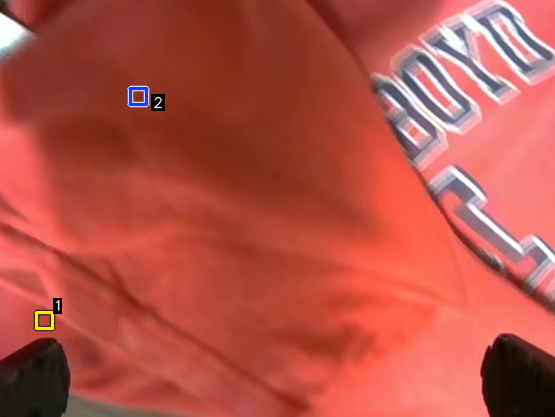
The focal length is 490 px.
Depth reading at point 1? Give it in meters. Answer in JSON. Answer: {"result_m": 0.182}
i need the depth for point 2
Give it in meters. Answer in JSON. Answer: {"result_m": 0.167}
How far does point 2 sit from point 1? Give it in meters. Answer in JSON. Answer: {"result_m": 0.091}
